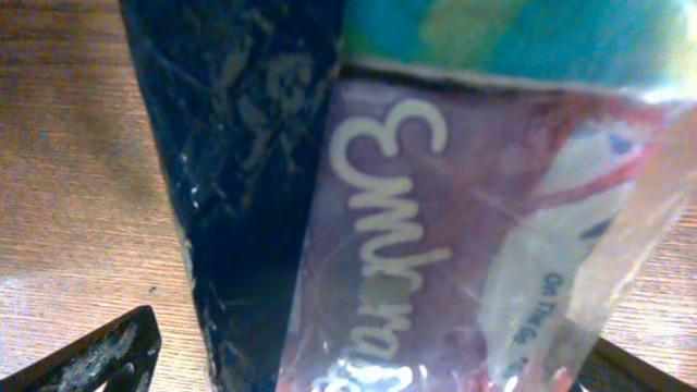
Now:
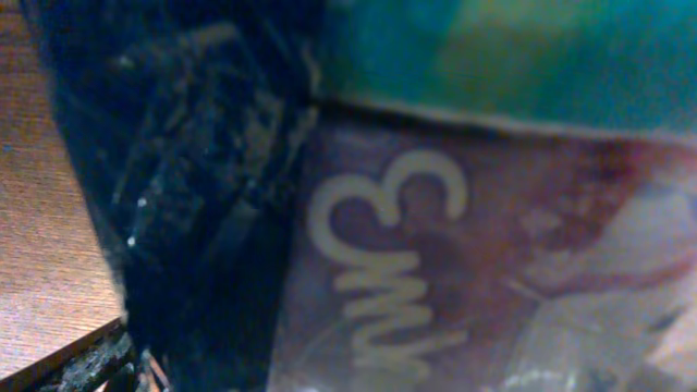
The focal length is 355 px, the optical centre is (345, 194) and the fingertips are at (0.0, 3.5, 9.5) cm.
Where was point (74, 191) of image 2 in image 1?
[101, 173]
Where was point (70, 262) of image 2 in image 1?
[94, 241]
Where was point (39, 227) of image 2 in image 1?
[68, 207]
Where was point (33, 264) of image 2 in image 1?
[60, 242]
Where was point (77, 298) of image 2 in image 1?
[100, 276]
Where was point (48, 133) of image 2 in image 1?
[80, 119]
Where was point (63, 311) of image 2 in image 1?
[86, 289]
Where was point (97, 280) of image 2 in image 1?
[118, 258]
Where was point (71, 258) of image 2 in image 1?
[95, 237]
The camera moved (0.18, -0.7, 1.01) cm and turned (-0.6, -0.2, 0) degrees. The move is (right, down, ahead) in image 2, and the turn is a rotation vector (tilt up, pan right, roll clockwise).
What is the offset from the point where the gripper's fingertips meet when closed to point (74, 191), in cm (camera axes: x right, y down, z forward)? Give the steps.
In image 1: (101, 173)
Lens distortion: small
Corrected for the turn = (101, 173) rotated by (0.6, 0.2, 0) degrees = (103, 169)
Disparity in x = 103 - 74 = 29 px
Pixels from centre = 103 - 345 = -242 px
Depth = (focal length * move right - pixels from centre * move ahead) / disparity = (355 * 0.18 - (-242) * 1.01) / 29 = (63.9 - (-244.42)) / 29 = 308.32 / 29 = 10.6 cm
Right of the camera = (x - centre x) * depth / focal length = (74 - 345) * 10.6 / 355 = -8.1 cm
Down from the camera = (y - centre y) * depth / focal length = (191 - 194) * 10.6 / 355 = -0.1 cm
Offset = (right, down, depth) - fingertips = (-8.1, -0.1, 10.6) - (0.0, 3.5, 9.5) = (-8.1, -3.6, 1.1) cm
Between the fingers? no
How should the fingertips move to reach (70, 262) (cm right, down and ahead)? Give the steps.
In image 1: (94, 241)
Lens distortion: small
Corrected for the turn = (94, 241) rotated by (0.6, 0.2, 0) degrees = (96, 237)
Disparity in x = 96 - 70 = 26 px
Pixels from centre = 96 - 345 = -249 px
Depth = (focal length * move right - pixels from centre * move ahead) / disparity = (355 * 0.18 - (-249) * 1.01) / 26 = (63.9 - (-251.49)) / 26 = 315.39 / 26 = 12.1 cm
Right of the camera ≈ -9.5 cm
Down from the camera ≈ 2.4 cm
Offset = (right, down, depth) - fingertips = (-9.5, 2.4, 12.1) - (0.0, 3.5, 9.5) = (-9.5, -1.1, 2.6) cm
Between the fingers? no
